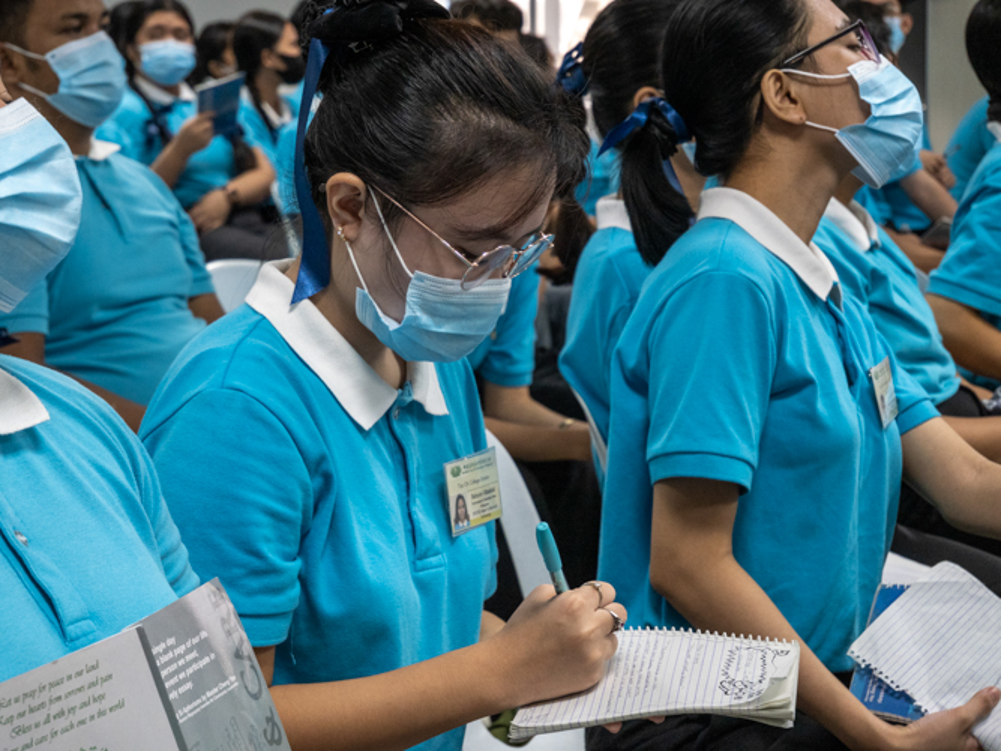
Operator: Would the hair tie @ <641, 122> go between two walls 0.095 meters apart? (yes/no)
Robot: Yes.
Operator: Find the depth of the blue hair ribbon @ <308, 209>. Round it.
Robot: Around 1.3 meters.
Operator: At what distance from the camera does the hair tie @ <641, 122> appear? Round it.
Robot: Around 1.7 meters.
